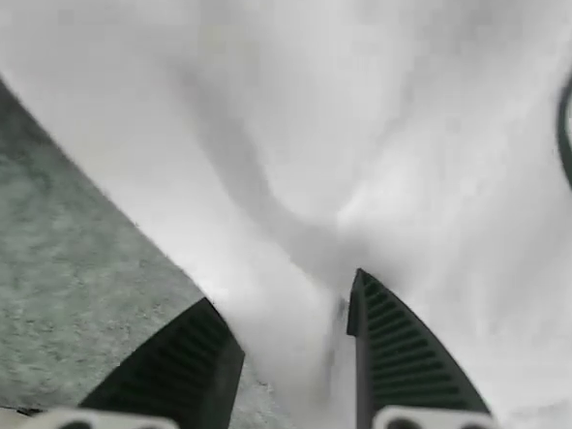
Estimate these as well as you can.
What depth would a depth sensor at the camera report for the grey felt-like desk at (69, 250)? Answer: 148 millimetres
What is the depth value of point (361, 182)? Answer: 130 millimetres
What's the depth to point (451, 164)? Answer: 124 millimetres
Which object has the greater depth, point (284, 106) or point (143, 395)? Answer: Point (284, 106)
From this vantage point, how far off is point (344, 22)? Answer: 102 millimetres
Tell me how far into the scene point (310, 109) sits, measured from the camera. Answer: 117 millimetres
